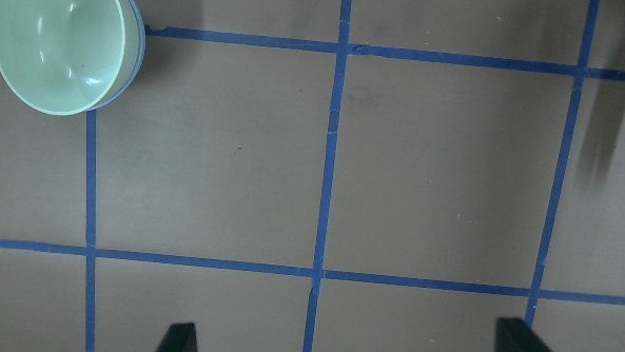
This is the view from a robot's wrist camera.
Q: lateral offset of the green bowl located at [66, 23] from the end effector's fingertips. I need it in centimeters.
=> The lateral shift required before the jaws line up with the green bowl located at [66, 23] is 24.9 cm left.
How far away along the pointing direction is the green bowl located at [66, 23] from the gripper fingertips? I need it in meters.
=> Projected onto the approach axis, the distance from the fingertips to the green bowl located at [66, 23] comes to 0.340 m.
